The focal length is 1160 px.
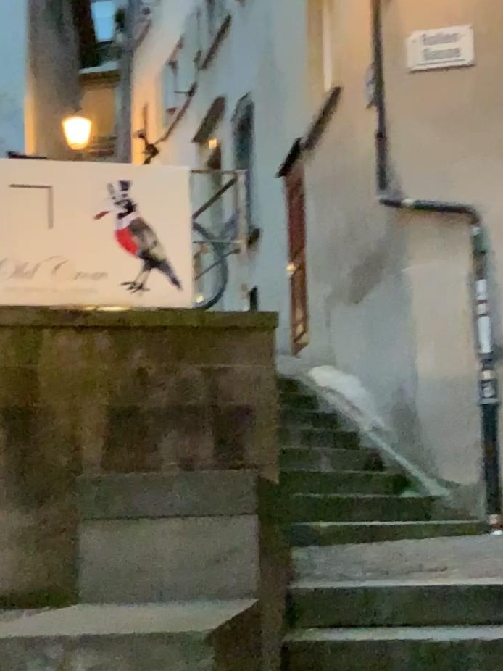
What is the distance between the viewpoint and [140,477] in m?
3.20

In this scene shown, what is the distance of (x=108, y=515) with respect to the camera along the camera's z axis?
10.3 feet

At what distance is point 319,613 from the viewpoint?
4.19m

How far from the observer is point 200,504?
3.10m

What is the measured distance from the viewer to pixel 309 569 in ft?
14.9
